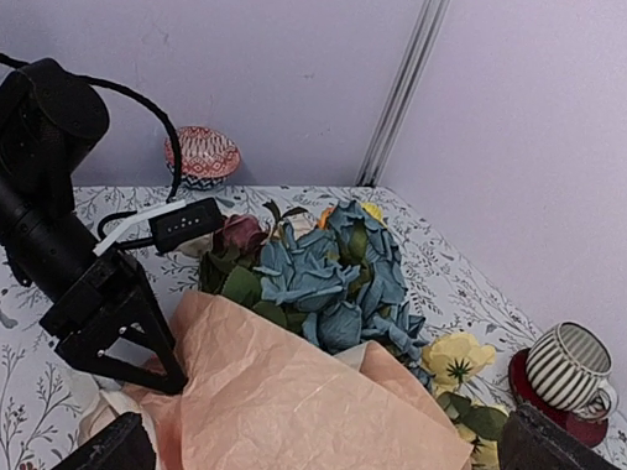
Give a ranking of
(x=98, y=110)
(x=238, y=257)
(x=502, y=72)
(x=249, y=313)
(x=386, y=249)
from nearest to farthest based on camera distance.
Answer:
(x=98, y=110) < (x=249, y=313) < (x=386, y=249) < (x=238, y=257) < (x=502, y=72)

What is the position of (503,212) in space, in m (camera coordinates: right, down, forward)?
(0.294, -0.034, 0.606)

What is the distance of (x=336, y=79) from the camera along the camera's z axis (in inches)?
27.19

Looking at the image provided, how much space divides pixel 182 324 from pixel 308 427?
0.430 feet

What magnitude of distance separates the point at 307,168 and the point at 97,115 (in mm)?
566

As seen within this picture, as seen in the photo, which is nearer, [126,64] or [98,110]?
[98,110]

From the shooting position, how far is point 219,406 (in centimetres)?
24.2

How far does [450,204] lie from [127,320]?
585mm

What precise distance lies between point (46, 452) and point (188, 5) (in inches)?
21.50

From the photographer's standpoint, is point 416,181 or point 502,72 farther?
point 416,181

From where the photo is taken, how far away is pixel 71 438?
0.256 m

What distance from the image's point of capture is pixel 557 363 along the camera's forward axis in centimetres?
39.2

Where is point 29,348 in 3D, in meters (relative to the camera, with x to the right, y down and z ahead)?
(-0.248, 0.100, 0.301)

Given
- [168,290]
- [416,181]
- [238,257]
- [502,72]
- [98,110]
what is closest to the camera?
[98,110]

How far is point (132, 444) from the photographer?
88mm

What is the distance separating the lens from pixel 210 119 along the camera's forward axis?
63.1cm

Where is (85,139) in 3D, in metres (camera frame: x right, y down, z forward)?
(-0.130, -0.054, 0.213)

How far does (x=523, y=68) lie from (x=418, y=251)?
331 mm

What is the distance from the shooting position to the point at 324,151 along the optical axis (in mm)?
774

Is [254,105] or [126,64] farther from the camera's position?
[254,105]

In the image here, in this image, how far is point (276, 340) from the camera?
257 mm

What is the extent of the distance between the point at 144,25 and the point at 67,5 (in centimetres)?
11.3

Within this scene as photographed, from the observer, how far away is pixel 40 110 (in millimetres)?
191
